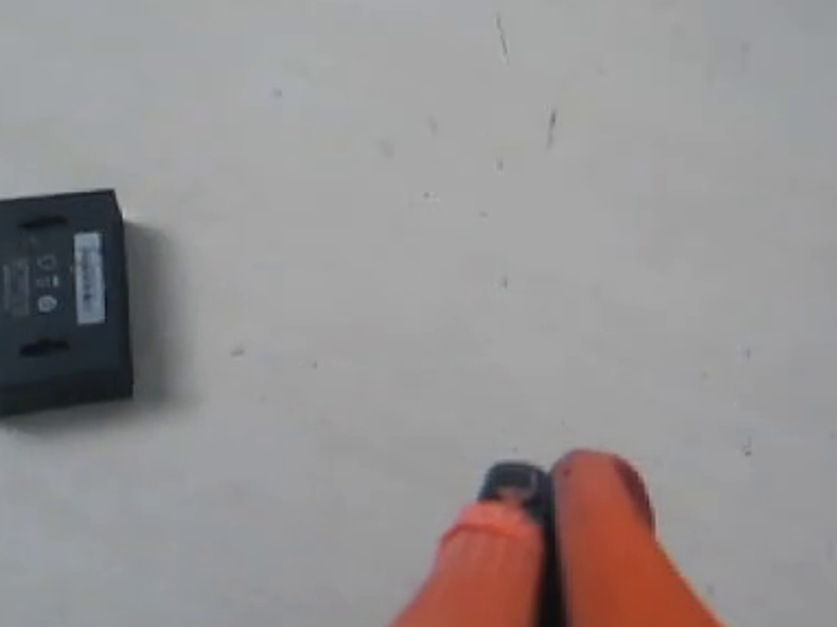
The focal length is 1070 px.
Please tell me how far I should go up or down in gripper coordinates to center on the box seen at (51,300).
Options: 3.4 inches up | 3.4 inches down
3.4 inches down
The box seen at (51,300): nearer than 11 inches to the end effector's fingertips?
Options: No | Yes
No
